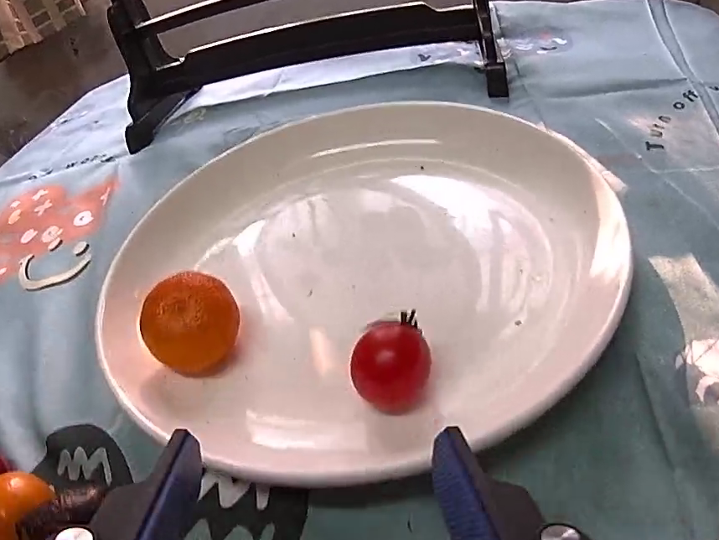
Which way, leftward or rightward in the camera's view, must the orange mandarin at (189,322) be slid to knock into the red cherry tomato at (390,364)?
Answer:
Rightward
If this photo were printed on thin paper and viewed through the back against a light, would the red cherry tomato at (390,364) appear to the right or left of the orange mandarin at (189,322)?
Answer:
Left
